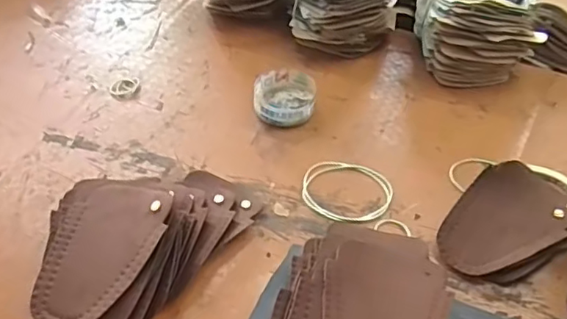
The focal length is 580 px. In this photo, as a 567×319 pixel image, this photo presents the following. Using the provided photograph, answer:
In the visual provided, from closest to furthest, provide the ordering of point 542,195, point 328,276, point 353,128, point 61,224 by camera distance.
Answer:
1. point 328,276
2. point 61,224
3. point 542,195
4. point 353,128

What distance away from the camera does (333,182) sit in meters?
0.54

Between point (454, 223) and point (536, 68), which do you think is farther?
point (536, 68)

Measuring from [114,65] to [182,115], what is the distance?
0.12 m

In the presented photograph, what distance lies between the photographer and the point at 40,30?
2.319 feet

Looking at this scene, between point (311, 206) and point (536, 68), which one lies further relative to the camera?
point (536, 68)

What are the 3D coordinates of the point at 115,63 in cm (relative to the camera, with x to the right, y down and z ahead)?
(-19.3, -11.0, 66.9)

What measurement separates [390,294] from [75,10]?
0.56 meters

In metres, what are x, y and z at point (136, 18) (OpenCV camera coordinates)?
(-0.188, -0.180, 0.742)

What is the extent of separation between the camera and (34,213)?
0.51m

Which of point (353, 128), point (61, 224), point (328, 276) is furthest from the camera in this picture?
point (353, 128)

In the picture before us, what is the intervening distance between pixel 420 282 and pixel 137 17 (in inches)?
20.03

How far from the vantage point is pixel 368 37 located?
0.68 meters

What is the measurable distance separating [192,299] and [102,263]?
7.4 cm

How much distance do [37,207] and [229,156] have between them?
0.18 metres

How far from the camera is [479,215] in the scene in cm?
50.2

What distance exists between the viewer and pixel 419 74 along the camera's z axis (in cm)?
67.0

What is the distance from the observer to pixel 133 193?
476 millimetres

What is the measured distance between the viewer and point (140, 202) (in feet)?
1.53

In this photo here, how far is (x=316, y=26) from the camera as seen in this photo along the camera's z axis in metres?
0.67

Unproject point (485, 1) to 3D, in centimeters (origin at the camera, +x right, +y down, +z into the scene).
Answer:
(21.3, -16.6, 61.3)

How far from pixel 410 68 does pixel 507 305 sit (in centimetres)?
31.3

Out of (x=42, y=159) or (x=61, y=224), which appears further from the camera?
(x=42, y=159)
